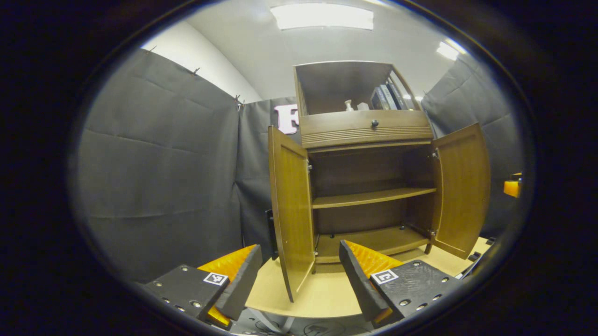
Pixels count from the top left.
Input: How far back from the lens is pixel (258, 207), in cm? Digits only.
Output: 102.6
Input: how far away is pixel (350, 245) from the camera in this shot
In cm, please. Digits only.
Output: 12.5
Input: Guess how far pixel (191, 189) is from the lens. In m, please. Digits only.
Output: 0.656
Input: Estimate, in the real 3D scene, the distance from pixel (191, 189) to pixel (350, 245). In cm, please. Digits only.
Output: 82.7
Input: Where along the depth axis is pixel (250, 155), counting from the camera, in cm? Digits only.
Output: 108.7
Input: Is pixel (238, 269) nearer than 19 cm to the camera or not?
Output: Yes.
